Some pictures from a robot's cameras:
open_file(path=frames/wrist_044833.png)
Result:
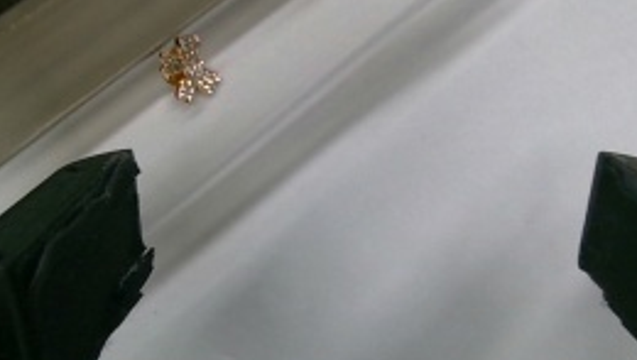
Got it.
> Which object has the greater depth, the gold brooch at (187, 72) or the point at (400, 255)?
The gold brooch at (187, 72).
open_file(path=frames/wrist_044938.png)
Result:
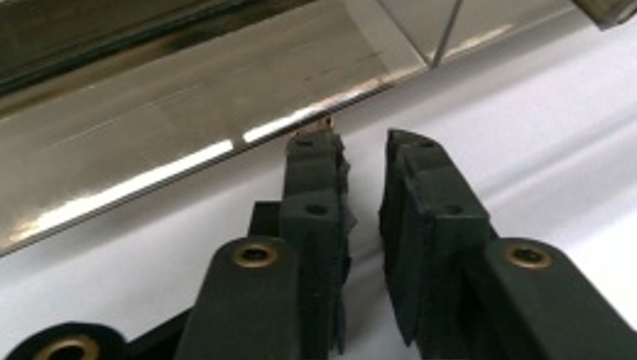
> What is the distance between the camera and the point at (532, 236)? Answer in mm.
116 mm.
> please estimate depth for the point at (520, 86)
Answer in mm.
134 mm.
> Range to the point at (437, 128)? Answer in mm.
128 mm.
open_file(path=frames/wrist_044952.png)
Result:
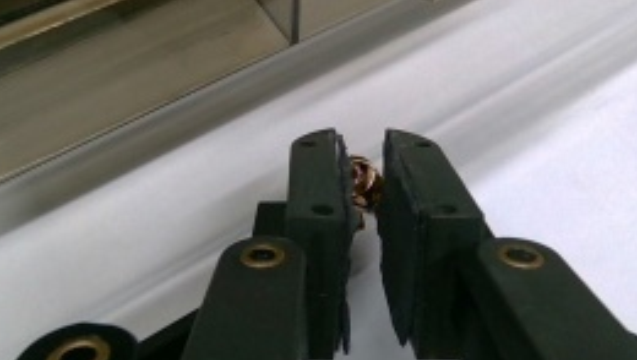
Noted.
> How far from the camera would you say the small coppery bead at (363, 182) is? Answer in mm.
104 mm.
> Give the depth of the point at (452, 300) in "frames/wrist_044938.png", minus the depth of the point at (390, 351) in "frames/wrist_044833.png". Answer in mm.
-45 mm.
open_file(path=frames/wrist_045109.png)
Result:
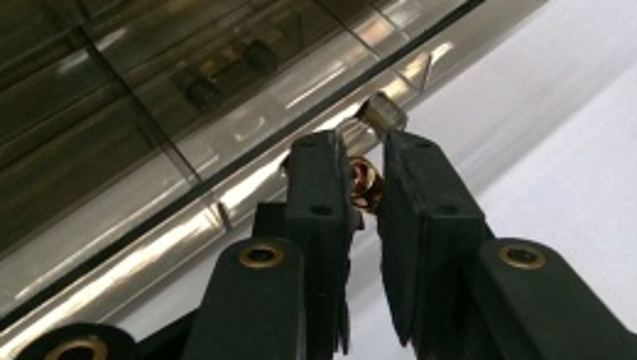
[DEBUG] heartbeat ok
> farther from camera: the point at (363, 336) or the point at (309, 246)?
The point at (363, 336).
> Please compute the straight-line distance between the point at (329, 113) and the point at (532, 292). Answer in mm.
77 mm.
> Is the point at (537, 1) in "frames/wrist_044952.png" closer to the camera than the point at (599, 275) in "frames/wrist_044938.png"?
Nope.
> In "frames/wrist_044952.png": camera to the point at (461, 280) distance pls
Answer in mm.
78 mm.
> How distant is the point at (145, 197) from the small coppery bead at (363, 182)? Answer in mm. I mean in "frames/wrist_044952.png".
55 mm.
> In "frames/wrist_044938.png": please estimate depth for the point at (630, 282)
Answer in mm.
112 mm.
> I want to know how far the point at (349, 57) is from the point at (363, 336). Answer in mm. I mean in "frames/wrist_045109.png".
113 mm.
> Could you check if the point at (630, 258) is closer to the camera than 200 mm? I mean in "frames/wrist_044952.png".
Yep.
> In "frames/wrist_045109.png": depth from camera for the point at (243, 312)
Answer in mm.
65 mm.
